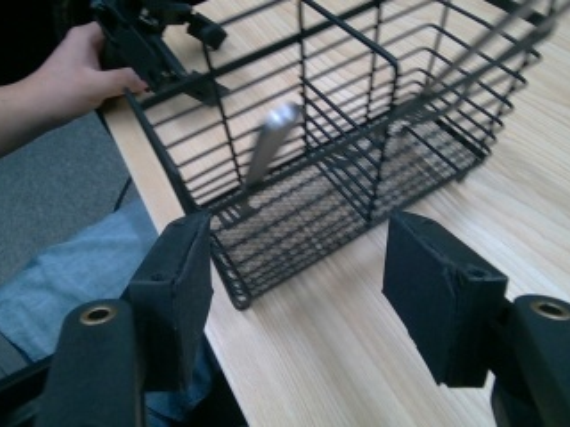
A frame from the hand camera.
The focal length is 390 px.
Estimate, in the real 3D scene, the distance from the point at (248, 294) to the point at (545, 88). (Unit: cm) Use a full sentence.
The direct distance between the point at (248, 294) and the point at (545, 88) works out to 31.8 cm.
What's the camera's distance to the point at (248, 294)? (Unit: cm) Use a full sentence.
In camera coordinates, the point at (248, 294) has a depth of 25.6 cm.
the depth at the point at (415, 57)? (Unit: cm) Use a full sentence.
The z-distance from the camera to the point at (415, 57) is 38.8 cm.
